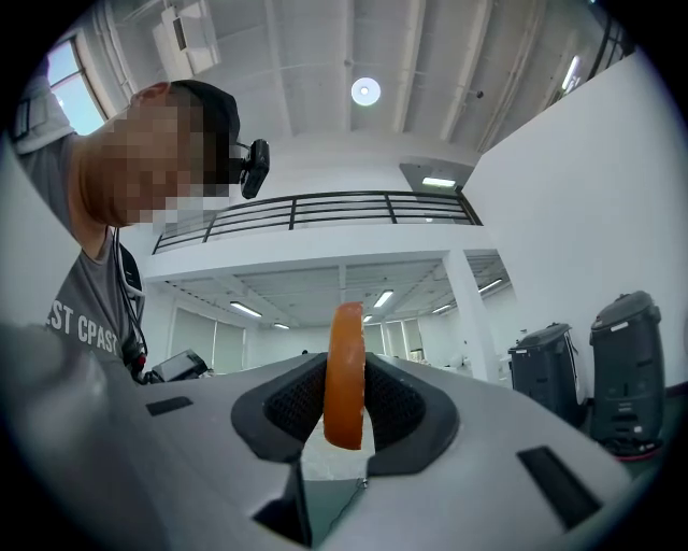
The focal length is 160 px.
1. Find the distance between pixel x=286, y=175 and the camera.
114in.
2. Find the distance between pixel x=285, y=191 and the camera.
107in.
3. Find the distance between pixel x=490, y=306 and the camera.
166in.
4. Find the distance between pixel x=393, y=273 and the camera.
116in.
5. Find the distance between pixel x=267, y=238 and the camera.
74in.
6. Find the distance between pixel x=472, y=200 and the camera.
89in.
